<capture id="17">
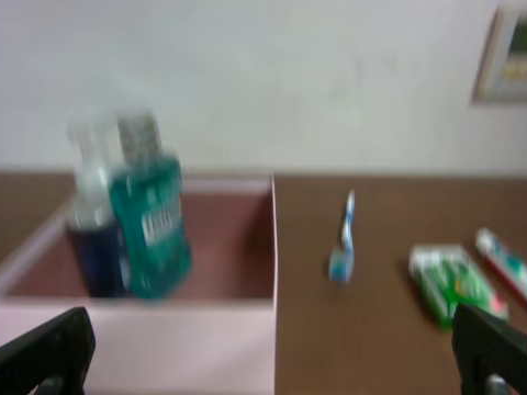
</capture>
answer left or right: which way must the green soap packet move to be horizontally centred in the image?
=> left
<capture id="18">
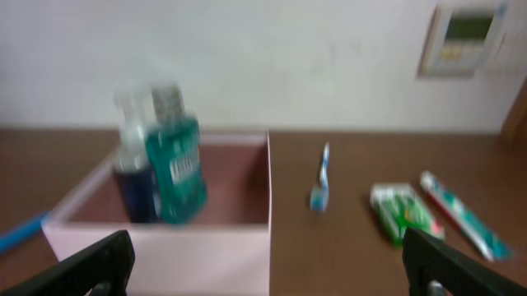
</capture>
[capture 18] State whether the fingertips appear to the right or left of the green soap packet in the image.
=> left
